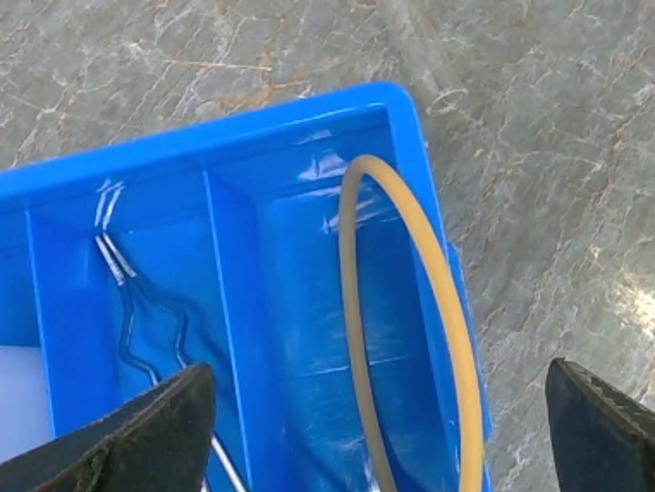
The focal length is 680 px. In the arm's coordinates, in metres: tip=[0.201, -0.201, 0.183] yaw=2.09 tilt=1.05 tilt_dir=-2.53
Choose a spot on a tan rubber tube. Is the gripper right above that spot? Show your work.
Tan rubber tube: at (368, 166)
Going straight down, the gripper lands at: (441, 391)
Offset right in the picture ≈ -0.020 m
Offset up in the picture ≈ 0.083 m
Picture right, in the arm's axes = (cos(yaw), sin(yaw)) = (cos(2.09), sin(2.09)) = (-0.496, 0.868)
Picture up, in the arm's axes = (-sin(yaw), cos(yaw)) = (-0.868, -0.496)
Move = offset right · picture right + offset up · picture up = -0.020 · (-0.496, 0.868) + 0.083 · (-0.868, -0.496) = (-0.062, -0.059) m
New position = tip + move = (0.201, -0.201) + (-0.062, -0.059) = (0.139, -0.260) m
Distance to move = √((-0.062)² + (-0.059)²) = 0.086 m
Lined up (within 0.02 m)? 0.086 ≥ 0.02, so no
